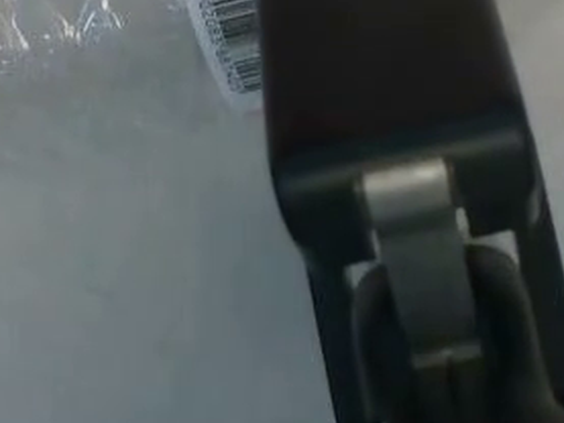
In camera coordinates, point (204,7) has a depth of 26.1 centimeters.
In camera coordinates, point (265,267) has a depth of 38.6 centimeters.
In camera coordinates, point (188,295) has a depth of 39.5 centimeters.
